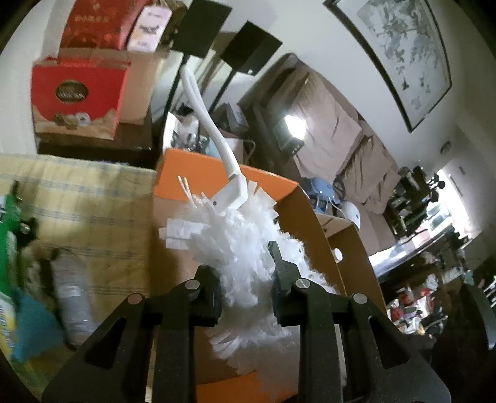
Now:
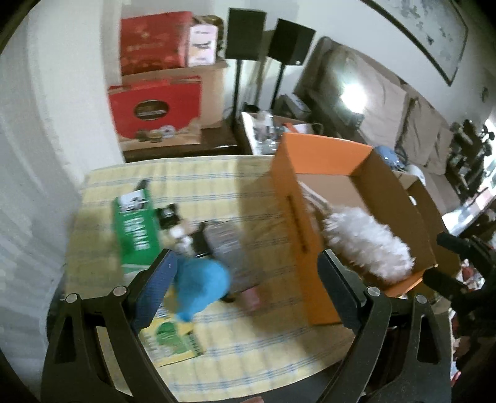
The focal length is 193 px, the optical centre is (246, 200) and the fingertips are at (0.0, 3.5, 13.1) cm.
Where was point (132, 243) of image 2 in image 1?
out of view
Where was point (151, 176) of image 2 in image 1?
[28, 176]
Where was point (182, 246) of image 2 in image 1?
[32, 272]
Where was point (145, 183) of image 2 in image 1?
[18, 186]
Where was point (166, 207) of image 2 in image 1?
[27, 221]
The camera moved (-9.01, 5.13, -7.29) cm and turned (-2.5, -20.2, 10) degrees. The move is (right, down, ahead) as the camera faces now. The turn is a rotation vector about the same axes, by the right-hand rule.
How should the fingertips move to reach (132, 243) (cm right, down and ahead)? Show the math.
Same point in image 1: out of view, so can't triangulate
Depth by eye ≈ 20.3 cm
Right of the camera ≈ -14.1 cm
Down from the camera ≈ 5.3 cm
From the fingertips = (right, down, depth) - fingertips = (-14.1, 5.3, 20.3) - (0.0, 3.5, 13.1) = (-14.1, 1.8, 7.2) cm
Would closing now pinch that exact spot? no
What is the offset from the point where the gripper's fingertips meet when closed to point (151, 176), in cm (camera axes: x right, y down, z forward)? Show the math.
Same point in image 1: (28, 176)
Lens distortion: too large to triangulate
Depth by eye ≈ 31.9 cm
Right of the camera ≈ -17.4 cm
Down from the camera ≈ -4.3 cm
From the fingertips = (right, down, depth) - fingertips = (-17.4, -4.3, 31.9) - (0.0, 3.5, 13.1) = (-17.4, -7.8, 18.8) cm
Would closing now pinch that exact spot? no
